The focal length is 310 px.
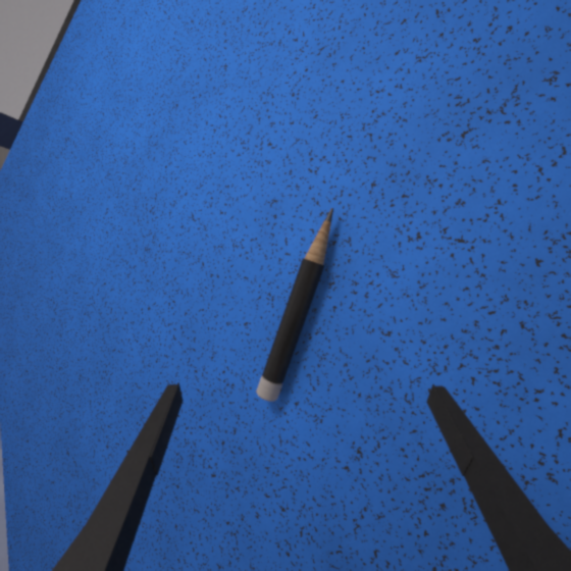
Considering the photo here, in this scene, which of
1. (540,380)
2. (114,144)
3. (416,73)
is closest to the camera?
(540,380)

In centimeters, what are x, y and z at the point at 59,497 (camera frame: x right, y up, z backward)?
(-26.5, -24.8, -36.4)

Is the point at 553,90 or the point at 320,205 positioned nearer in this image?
the point at 553,90

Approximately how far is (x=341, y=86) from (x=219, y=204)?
12.6 centimetres

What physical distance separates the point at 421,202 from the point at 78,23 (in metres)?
0.636

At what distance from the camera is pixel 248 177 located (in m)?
0.247

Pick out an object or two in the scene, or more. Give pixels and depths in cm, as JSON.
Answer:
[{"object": "marker", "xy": [295, 315], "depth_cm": 19.3}]

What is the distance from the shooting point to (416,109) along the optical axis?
17.8cm

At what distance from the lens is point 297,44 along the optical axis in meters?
0.233

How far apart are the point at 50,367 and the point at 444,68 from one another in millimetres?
524

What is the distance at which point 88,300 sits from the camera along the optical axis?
1.234 ft

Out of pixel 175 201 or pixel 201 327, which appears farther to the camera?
pixel 175 201

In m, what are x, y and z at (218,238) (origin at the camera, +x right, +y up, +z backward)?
(-0.056, 0.040, -0.259)

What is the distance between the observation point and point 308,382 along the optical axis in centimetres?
19.8

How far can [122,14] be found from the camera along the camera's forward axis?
40.6cm

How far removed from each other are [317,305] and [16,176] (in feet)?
2.270

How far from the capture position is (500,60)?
157 millimetres

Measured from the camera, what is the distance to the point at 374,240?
18.4cm
